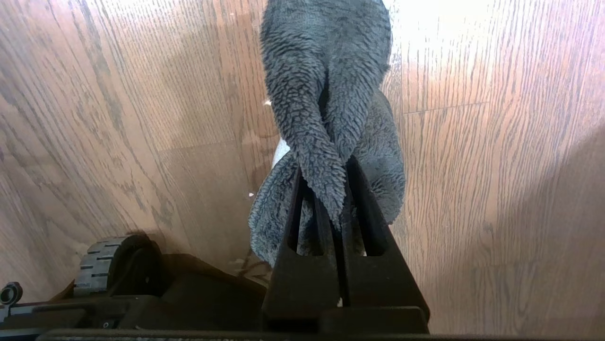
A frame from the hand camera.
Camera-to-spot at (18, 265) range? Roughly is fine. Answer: around 57 cm
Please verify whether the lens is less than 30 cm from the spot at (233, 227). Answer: no
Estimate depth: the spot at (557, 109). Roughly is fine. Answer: around 47 cm
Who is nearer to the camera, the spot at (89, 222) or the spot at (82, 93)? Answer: the spot at (82, 93)
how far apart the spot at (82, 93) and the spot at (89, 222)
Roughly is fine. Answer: around 23 cm
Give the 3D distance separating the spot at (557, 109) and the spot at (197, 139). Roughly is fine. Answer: around 57 cm
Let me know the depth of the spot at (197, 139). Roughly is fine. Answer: around 48 cm
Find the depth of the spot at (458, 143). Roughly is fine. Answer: around 49 cm
